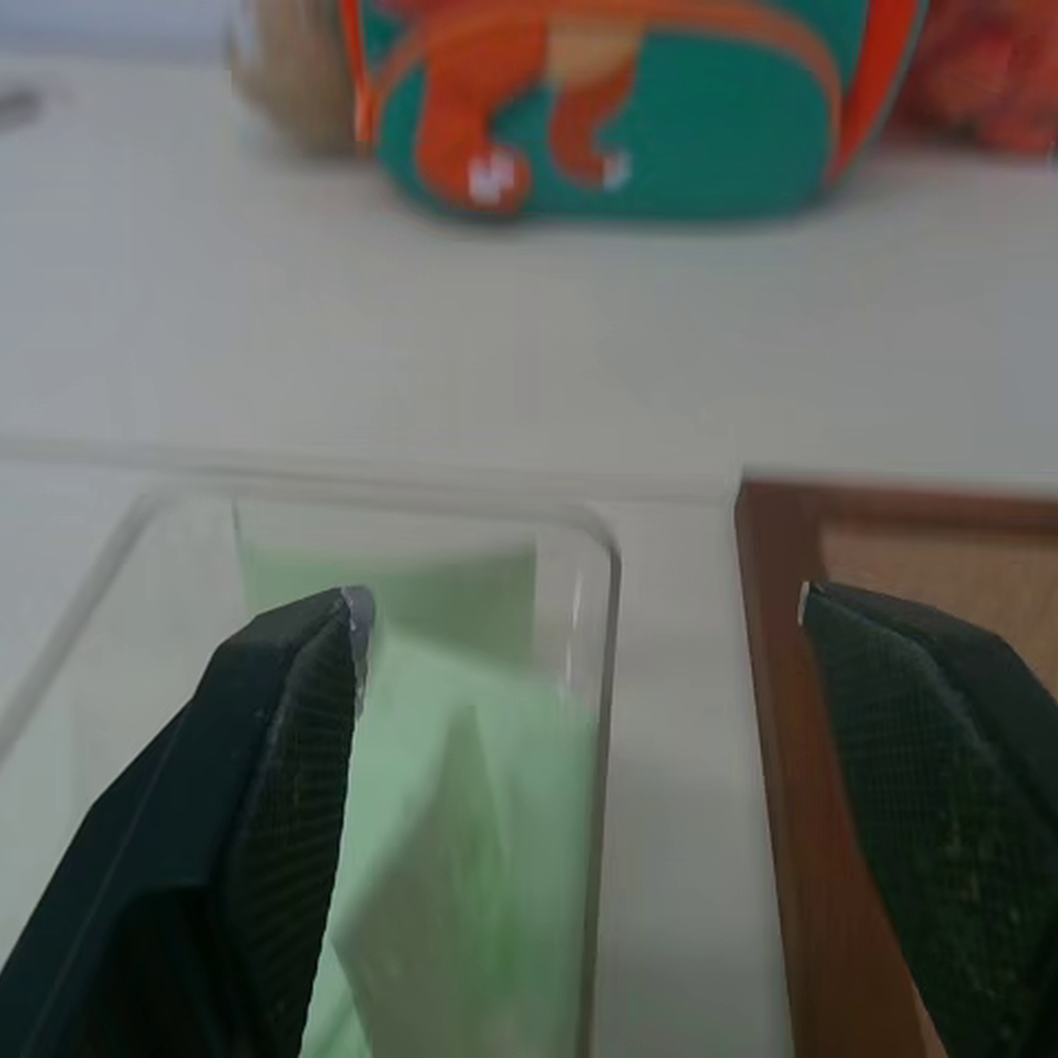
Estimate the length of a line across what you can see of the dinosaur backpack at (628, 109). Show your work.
True size ≈ 22.1 cm
Endpoints: (358, 109), (887, 109)
Size in pixels = 887 − 358 = 529 px
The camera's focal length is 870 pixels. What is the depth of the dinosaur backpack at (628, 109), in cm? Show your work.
Distance from the camera = focal length × true size ÷ size in pixels = 870 × 22.1 ÷ 529 = 36.3 cm
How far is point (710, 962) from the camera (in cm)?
16.4
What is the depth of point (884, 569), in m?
0.221
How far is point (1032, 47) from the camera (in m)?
0.385
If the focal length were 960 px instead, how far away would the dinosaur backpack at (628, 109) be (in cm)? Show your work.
Distance from the camera = focal length × true size ÷ size in pixels = 960 × 22.1 ÷ 529 = 40.1 cm
